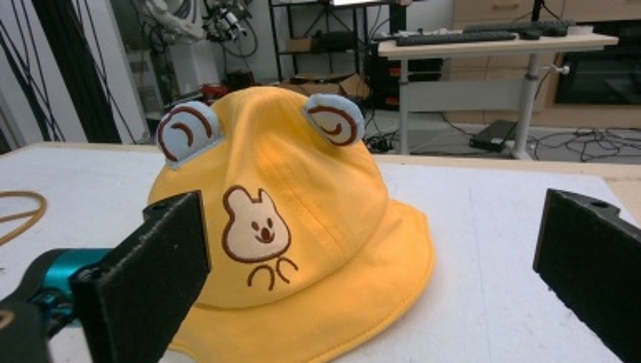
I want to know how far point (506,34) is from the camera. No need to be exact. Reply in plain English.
It's about 4 feet away.
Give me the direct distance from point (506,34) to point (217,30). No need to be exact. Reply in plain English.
Straight line: 7 feet.
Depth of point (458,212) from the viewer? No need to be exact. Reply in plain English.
I'd estimate 1 foot.
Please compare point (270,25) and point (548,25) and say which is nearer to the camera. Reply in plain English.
That's point (548,25).
